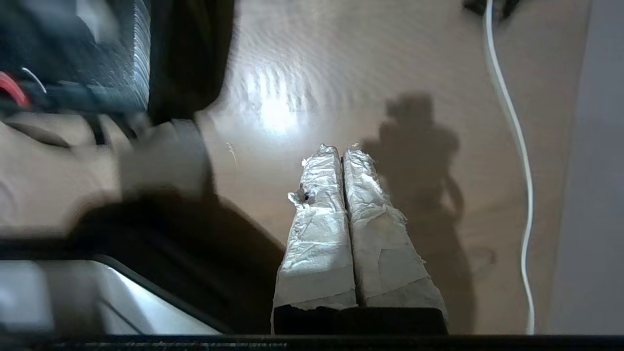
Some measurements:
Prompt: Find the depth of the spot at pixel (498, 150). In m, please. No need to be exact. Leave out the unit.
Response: 0.52

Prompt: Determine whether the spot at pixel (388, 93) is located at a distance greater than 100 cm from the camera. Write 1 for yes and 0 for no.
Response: 0

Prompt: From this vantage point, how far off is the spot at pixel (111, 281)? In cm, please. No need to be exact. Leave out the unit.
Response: 33

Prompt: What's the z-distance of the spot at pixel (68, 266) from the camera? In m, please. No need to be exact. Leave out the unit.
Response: 0.33

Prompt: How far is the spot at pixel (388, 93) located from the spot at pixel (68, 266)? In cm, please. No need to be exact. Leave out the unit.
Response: 48

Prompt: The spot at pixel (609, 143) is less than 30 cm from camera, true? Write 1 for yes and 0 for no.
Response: 0

